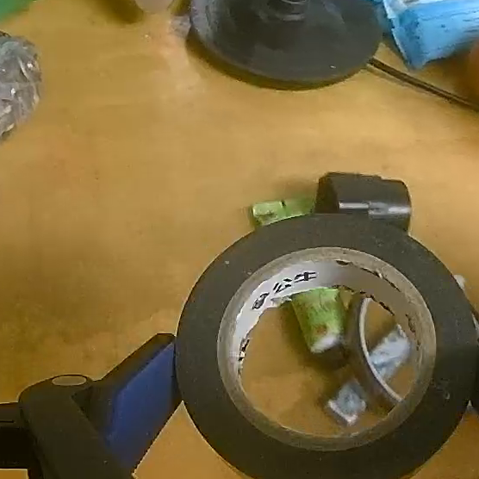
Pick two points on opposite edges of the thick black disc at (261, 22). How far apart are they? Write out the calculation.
Physical span ≈ 14.8 cm
Edge pixels: (191, 14), (380, 36)
Span in pixels = √((380 − 191)² + (36 − 14)²) = 190 px
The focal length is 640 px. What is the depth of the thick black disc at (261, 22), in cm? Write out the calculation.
Distance = focal length × physical span / span in pixels = 640 × 14.8 / 190 = 49.9 cm
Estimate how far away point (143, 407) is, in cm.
11.7
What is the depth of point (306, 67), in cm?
45.1
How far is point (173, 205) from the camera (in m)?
0.371
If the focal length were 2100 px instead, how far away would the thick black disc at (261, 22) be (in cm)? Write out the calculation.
Distance = focal length × physical span / span in pixels = 2100 × 14.8 / 190 = 163.6 cm
